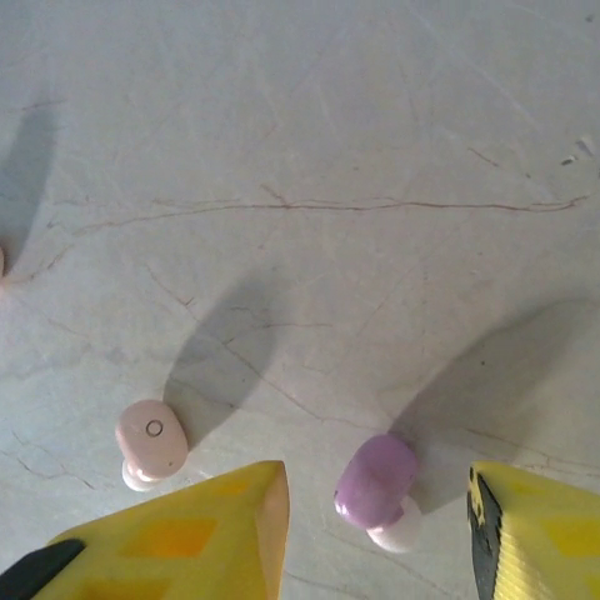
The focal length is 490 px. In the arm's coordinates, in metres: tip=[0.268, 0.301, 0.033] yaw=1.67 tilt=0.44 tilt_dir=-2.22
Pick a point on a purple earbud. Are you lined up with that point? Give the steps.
Purple earbud: pixel (378, 480)
Spot straight below the gripper: (404, 444)
Offset right in the image ≈ -0.005 m
Offset up in the image ≈ -0.007 m
Image right, in the arm's axes = (cos(yaw), sin(yaw)) = (cos(1.67), sin(1.67)) = (-0.099, 0.995)
Image up, in the arm's axes = (-sin(yaw), cos(yaw)) = (-0.995, -0.099)
Move = offset right · image right + offset up · image up = -0.005 · (-0.099, 0.995) + (-0.007) · (-0.995, -0.099) = (0.007, -0.004) m
New position = tip + move = (0.268, 0.301) + (0.007, -0.004) = (0.275, 0.297) m
Distance to move = √(0.007² + (-0.004)²) = 0.008 m
Lined up (within 0.02 m)? 0.008 < 0.02, so yes
